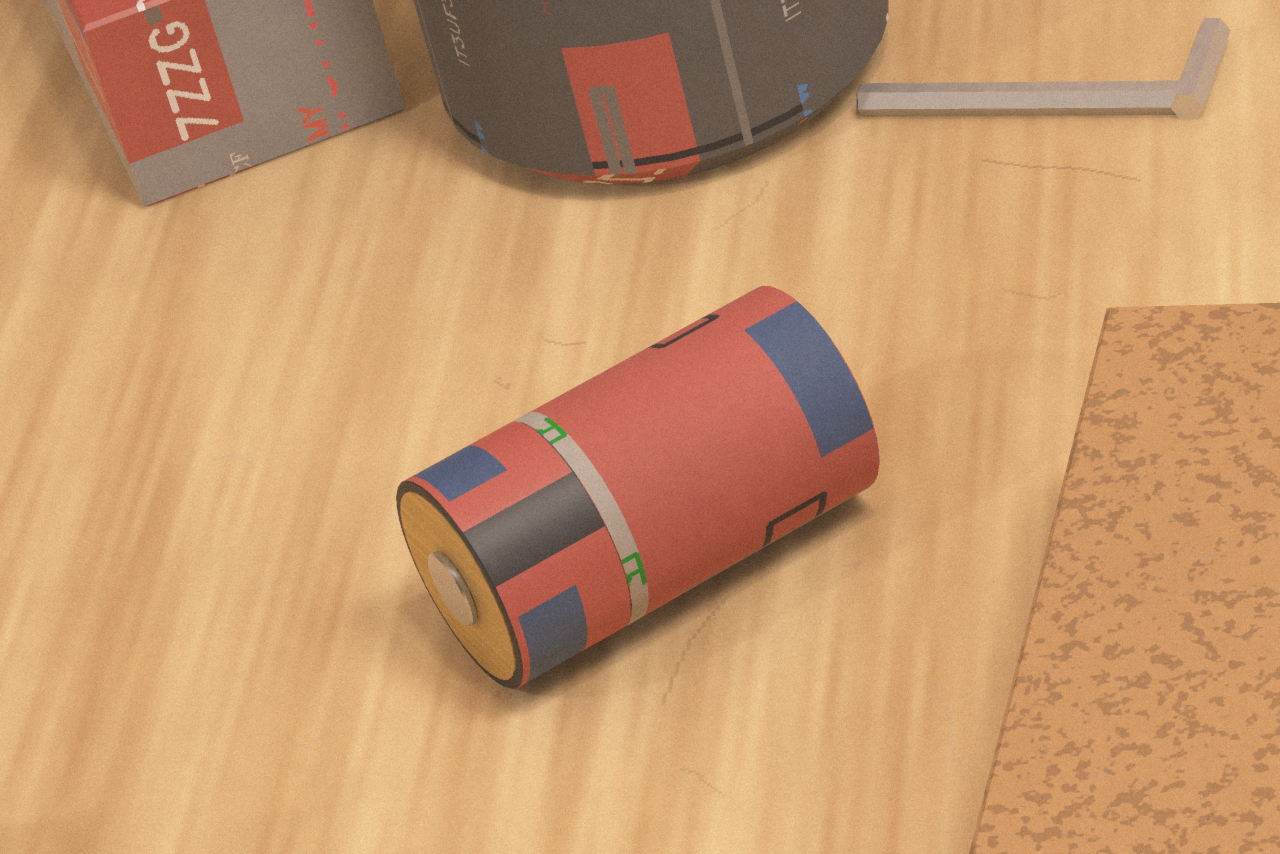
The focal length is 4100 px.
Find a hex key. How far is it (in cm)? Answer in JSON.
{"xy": [1059, 94], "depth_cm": 66.0}
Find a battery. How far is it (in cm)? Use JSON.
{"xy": [638, 484], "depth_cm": 56.4}
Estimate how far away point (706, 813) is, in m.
0.549
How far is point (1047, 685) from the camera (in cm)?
49.9
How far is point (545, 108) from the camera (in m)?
0.662
